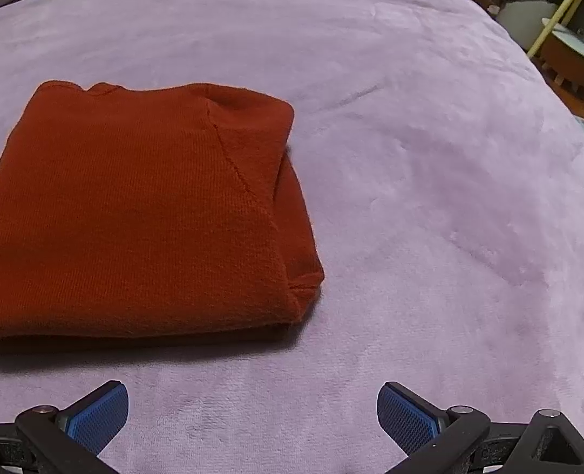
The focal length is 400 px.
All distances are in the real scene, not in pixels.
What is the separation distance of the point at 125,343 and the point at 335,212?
0.176m

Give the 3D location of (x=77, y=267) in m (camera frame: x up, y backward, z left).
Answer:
(-0.014, -0.198, 0.116)

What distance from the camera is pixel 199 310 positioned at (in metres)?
0.202

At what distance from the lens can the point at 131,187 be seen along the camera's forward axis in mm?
229

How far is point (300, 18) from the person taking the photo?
0.525 m

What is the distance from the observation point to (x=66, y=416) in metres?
0.081

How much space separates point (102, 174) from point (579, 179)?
47.9cm

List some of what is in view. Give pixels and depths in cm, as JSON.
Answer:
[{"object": "red jumper", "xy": [139, 217], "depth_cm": 21.8}, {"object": "purple bedspread", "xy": [436, 185], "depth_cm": 34.0}]

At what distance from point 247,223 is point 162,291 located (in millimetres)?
61

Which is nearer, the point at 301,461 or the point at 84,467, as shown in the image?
the point at 84,467

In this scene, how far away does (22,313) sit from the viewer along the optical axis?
7.03 inches

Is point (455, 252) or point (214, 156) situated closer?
point (214, 156)

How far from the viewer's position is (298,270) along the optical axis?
23.4cm

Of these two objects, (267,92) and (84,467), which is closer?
(84,467)

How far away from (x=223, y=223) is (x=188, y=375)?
0.286ft

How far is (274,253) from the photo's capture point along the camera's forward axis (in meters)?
0.221

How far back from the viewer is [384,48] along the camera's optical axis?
19.13 inches

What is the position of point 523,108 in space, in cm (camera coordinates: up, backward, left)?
(17.7, -45.1, -30.6)
